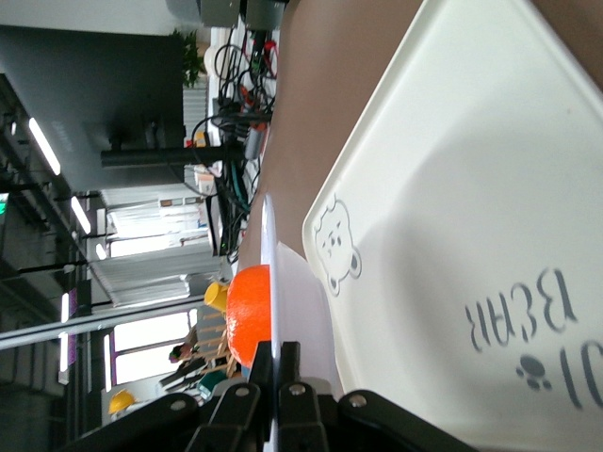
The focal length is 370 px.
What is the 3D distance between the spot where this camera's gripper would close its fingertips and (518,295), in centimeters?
14.2

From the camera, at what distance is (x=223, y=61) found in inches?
34.47

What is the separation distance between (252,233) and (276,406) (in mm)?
800

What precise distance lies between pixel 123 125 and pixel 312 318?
2.702 feet

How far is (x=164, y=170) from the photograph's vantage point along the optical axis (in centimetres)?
95.1

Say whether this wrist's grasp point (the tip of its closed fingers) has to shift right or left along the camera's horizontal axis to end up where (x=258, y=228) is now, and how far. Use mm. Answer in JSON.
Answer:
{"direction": "left", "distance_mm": 94}

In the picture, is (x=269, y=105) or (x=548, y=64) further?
(x=269, y=105)

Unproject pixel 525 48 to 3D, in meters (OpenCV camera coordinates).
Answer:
(0.113, -0.092, 0.184)

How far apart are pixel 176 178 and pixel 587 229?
3.121 ft

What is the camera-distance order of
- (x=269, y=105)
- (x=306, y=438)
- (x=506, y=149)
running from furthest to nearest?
(x=269, y=105) → (x=506, y=149) → (x=306, y=438)

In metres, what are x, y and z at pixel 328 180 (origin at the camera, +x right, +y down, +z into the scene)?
(0.027, -0.052, 0.406)

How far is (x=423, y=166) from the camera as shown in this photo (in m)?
0.27

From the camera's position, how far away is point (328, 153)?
0.43 m

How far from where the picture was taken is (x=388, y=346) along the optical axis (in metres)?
0.35

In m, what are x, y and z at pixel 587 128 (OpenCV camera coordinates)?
(0.128, -0.045, 0.163)

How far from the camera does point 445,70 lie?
0.24 m

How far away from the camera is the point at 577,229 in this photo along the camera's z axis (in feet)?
0.56

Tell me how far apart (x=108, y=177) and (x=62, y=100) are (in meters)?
0.24

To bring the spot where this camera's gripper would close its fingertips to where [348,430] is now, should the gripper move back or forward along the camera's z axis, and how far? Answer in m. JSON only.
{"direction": "back", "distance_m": 0.057}

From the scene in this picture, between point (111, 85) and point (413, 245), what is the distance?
0.73 metres

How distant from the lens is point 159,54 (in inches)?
28.42

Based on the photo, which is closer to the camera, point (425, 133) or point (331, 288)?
point (425, 133)

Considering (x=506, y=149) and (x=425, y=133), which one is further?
(x=425, y=133)

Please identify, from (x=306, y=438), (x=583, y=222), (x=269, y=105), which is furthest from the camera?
(x=269, y=105)

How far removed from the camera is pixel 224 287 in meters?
1.02

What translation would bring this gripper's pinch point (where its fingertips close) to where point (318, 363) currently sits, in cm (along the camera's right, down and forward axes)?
(1.8, 0.5, 1.0)

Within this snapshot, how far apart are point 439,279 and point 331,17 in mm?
296
